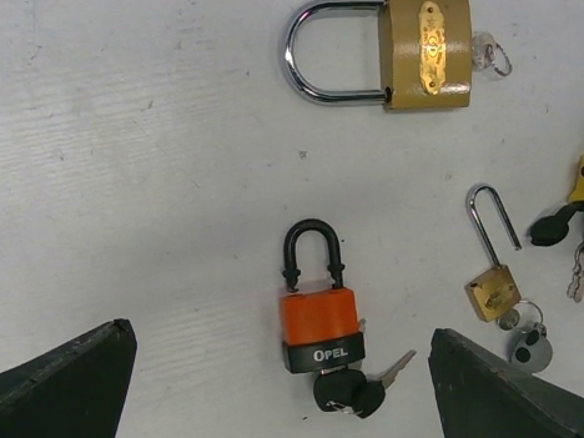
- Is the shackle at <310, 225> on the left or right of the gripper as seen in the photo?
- Confirmed: right.
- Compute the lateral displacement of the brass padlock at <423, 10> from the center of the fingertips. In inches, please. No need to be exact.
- Roughly 3 inches right.
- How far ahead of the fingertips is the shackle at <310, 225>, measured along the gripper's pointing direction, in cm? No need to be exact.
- 14 centimetres in the pointing direction.
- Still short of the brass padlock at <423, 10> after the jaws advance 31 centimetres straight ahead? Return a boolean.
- false
